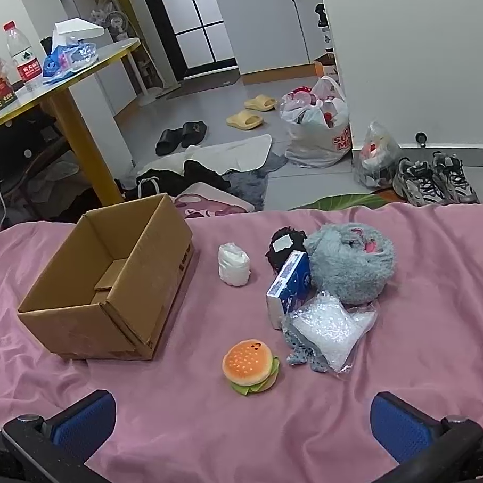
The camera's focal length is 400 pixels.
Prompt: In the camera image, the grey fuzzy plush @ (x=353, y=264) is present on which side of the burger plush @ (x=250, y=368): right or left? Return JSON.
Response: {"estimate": "right"}

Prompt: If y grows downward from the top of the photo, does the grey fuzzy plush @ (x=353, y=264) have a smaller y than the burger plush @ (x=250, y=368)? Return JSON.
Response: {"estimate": "yes"}

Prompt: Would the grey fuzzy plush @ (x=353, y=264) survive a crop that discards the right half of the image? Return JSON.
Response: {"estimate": "no"}

